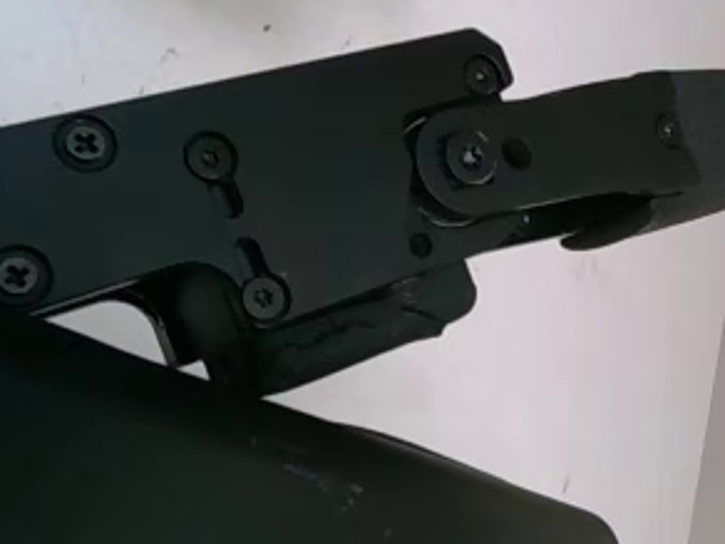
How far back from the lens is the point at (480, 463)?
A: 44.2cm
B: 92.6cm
A: 44.2cm
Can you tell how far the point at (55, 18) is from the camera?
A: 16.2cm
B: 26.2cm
B: 26.2cm
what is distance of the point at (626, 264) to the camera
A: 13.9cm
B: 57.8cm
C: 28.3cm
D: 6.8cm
B: 57.8cm
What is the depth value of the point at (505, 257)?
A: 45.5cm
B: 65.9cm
A: 45.5cm
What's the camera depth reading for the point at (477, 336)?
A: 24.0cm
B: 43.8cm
B: 43.8cm
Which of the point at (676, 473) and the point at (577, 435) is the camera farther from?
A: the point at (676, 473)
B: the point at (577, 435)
A: the point at (676, 473)
